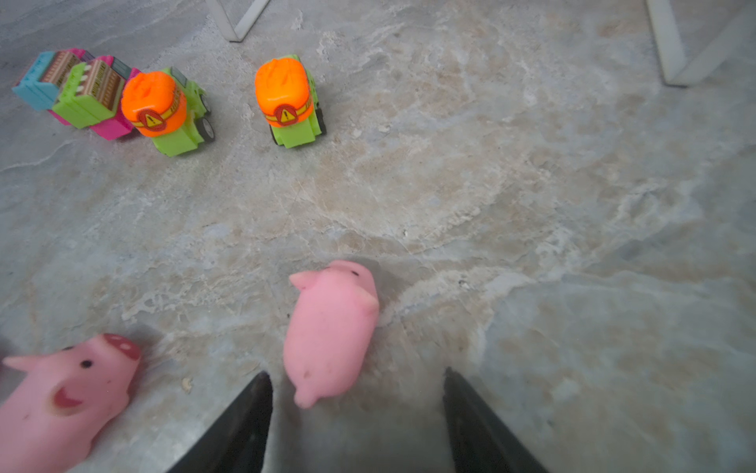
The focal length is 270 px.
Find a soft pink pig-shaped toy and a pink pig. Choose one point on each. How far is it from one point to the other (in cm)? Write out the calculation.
Soft pink pig-shaped toy: at (69, 395), depth: about 8.8 cm
Pink pig: at (334, 317), depth: about 9.0 cm
Offset in the image plane: about 9.2 cm
Depth offset = 9.0 - 8.8 = 0.2 cm
Straight-line distance = sqrt(offset in the image plane^2 + depth offset^2) = sqrt(9.2^2 + 0.2^2) = 9.2 cm
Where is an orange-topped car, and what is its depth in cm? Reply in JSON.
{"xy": [284, 84], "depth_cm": 12.3}
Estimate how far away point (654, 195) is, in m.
0.122
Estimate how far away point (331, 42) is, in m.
0.193
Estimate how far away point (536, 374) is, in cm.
9.9
